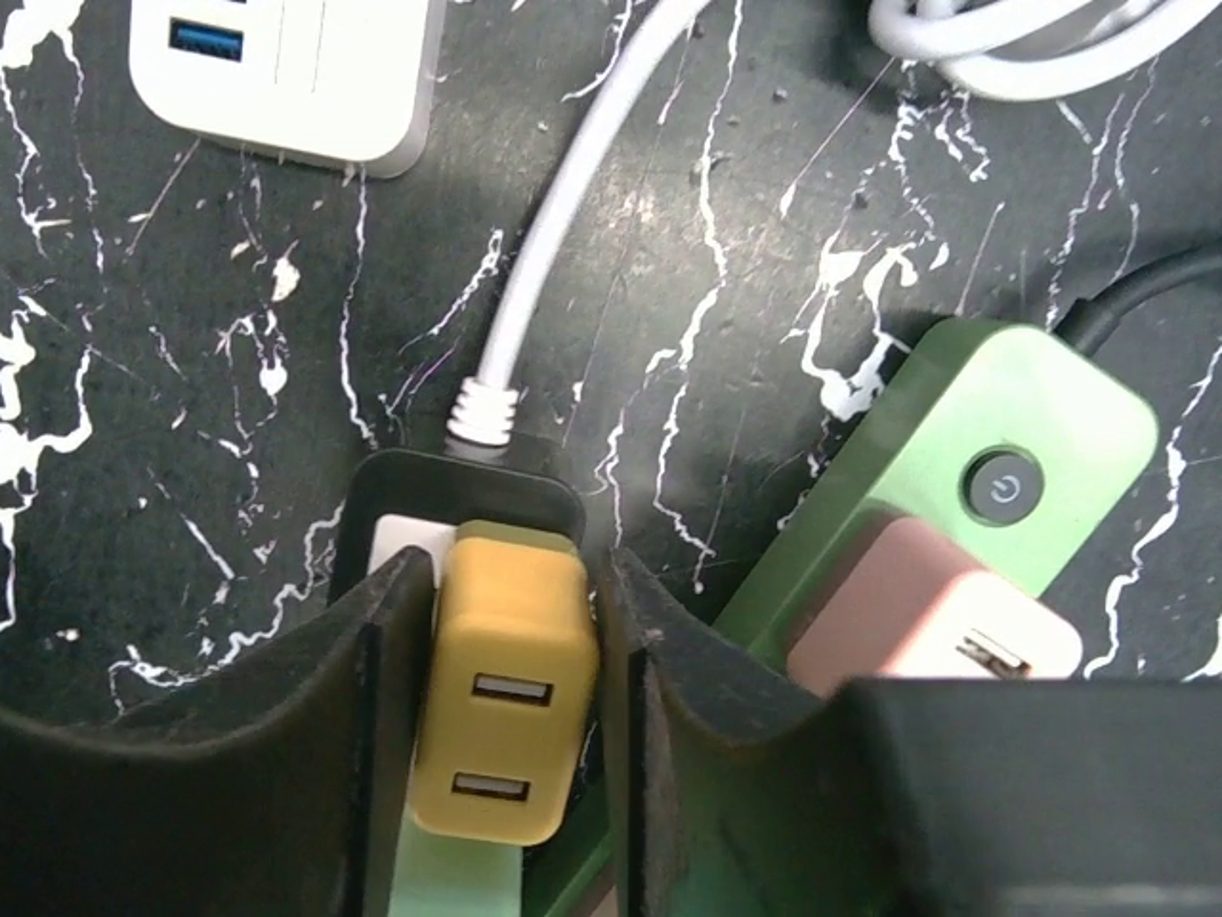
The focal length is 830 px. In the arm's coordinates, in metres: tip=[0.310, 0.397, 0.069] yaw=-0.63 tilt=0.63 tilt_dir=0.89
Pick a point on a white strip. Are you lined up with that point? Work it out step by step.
White strip: at (287, 67)
Where the gripper would land if it went straight down: (509, 565)
Error right in the image ≈ -0.044 m
Error up in the image ≈ 0.091 m
Image right, in the arm's axes = (cos(yaw), sin(yaw)) = (cos(-0.63), sin(-0.63)) = (0.808, -0.589)
Image up, in the arm's axes = (-sin(yaw), cos(yaw)) = (0.589, 0.808)
Move = error right * image right + error up * image up = -0.044 * (0.808, -0.589) + 0.091 * (0.589, 0.808) = (0.018, 0.099) m
Goal = tip + move = (0.310, 0.397) + (0.018, 0.099) = (0.328, 0.496) m
Length of the move = sqrt(0.018^2 + 0.099^2) = 0.101 m
Lined up (within 0.02 m)? 0.101 >= 0.02, so no
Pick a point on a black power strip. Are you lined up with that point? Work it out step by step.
Black power strip: at (459, 482)
Where the gripper would land if it went straight down: (509, 565)
Error right in the image ≈ -0.010 m
Error up in the image ≈ 0.010 m
Image right, in the arm's axes = (cos(yaw), sin(yaw)) = (cos(-0.63), sin(-0.63)) = (0.808, -0.589)
Image up, in the arm's axes = (-sin(yaw), cos(yaw)) = (0.589, 0.808)
Move = error right * image right + error up * image up = -0.010 * (0.808, -0.589) + 0.010 * (0.589, 0.808) = (-0.002, 0.014) m
Goal = tip + move = (0.310, 0.397) + (-0.002, 0.014) = (0.308, 0.411) m
Length of the move = sqrt((-0.002)^2 + 0.014^2) = 0.014 m
Lined up (within 0.02 m)? 0.014 < 0.02, so yes
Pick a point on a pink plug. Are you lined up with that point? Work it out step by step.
Pink plug: at (927, 612)
Where the gripper would land if it went straight down: (509, 565)
Error right in the image ≈ 0.067 m
Error up in the image ≈ -0.002 m
Image right, in the arm's axes = (cos(yaw), sin(yaw)) = (cos(-0.63), sin(-0.63)) = (0.808, -0.589)
Image up, in the arm's axes = (-sin(yaw), cos(yaw)) = (0.589, 0.808)
Move = error right * image right + error up * image up = 0.067 * (0.808, -0.589) + (-0.002) * (0.589, 0.808) = (0.053, -0.041) m
Goal = tip + move = (0.310, 0.397) + (0.053, -0.041) = (0.363, 0.356) m
Length of the move = sqrt(0.053^2 + (-0.041)^2) = 0.067 m
Lined up (within 0.02 m)? 0.067 >= 0.02, so no
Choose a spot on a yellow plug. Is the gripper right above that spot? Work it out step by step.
Yellow plug: at (506, 707)
Where the gripper would land if it went straight down: (509, 565)
Error right in the image ≈ -0.001 m
Error up in the image ≈ -0.013 m
Image right, in the arm's axes = (cos(yaw), sin(yaw)) = (cos(-0.63), sin(-0.63)) = (0.808, -0.589)
Image up, in the arm's axes = (-sin(yaw), cos(yaw)) = (0.589, 0.808)
Move = error right * image right + error up * image up = -0.001 * (0.808, -0.589) + (-0.013) * (0.589, 0.808) = (-0.008, -0.010) m
Goal = tip + move = (0.310, 0.397) + (-0.008, -0.010) = (0.302, 0.387) m
Length of the move = sqrt((-0.008)^2 + (-0.010)^2) = 0.013 m
Lined up (within 0.02 m)? 0.013 < 0.02, so yes
